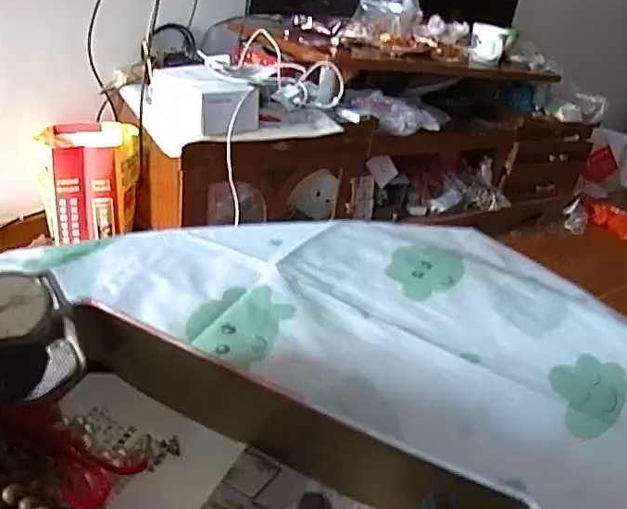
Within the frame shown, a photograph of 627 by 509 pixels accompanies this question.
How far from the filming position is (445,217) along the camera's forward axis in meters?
1.548

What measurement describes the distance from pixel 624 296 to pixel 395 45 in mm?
1055

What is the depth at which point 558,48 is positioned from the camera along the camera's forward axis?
2022 mm

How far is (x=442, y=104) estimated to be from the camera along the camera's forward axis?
1546 mm

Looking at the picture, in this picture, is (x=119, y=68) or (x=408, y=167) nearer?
(x=119, y=68)

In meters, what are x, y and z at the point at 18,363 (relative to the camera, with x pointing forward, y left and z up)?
(0.129, 0.076, -0.024)

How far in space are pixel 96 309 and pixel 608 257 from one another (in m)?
1.931

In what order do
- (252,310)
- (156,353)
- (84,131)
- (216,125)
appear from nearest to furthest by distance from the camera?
1. (156,353)
2. (252,310)
3. (216,125)
4. (84,131)

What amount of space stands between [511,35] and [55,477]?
1553 mm

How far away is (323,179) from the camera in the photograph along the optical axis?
129.1 centimetres

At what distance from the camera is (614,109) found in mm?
2458

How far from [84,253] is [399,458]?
224mm

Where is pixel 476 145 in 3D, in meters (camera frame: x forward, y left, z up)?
(1.494, -0.435, 0.308)

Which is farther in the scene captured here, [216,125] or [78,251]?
[216,125]

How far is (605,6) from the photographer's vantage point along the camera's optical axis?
2.039 meters

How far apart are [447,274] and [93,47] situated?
48.46 inches

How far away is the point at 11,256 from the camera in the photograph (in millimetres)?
312

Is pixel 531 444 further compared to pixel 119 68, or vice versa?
pixel 119 68

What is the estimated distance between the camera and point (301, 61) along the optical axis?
4.048 feet

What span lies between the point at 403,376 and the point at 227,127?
0.847m

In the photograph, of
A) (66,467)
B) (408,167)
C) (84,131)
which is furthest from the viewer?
(408,167)

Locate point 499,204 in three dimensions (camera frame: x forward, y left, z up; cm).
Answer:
(164.6, -55.2, 16.2)

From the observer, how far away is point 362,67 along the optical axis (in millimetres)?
1171
